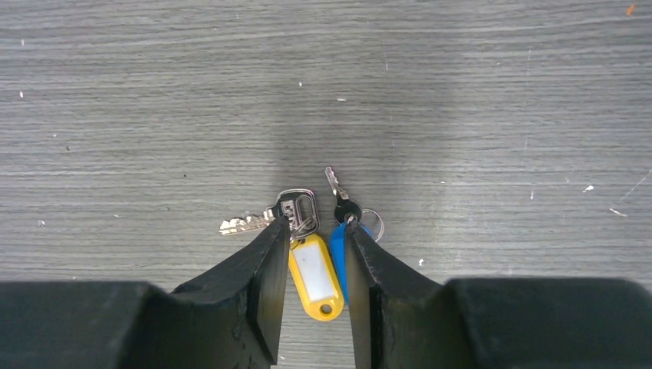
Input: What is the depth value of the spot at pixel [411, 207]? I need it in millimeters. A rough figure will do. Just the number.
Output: 167
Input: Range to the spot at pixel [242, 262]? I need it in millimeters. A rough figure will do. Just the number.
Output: 95
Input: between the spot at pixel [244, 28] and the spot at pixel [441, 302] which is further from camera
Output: spot at pixel [244, 28]
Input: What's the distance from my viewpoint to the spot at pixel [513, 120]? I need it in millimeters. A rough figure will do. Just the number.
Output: 160
